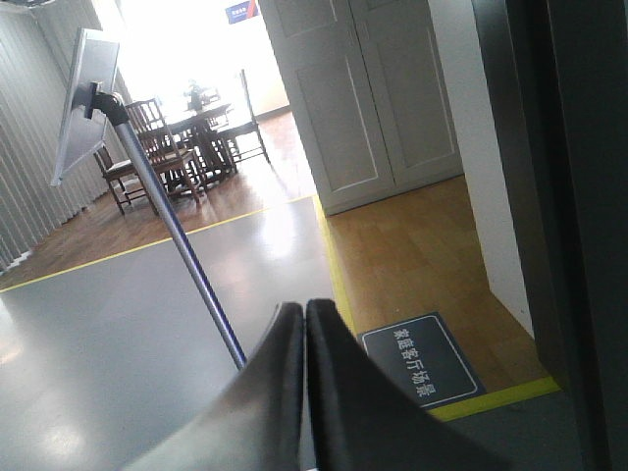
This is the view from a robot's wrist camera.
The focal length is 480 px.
the spot at 78,367 depth: 2.2 m
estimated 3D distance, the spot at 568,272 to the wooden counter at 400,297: not visible
lens-to-spot at 362,142 distance: 2.8 m
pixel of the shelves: shelves not found
spatial distance the spot at 369,54 to the grey floor at 119,335: 1.9 m
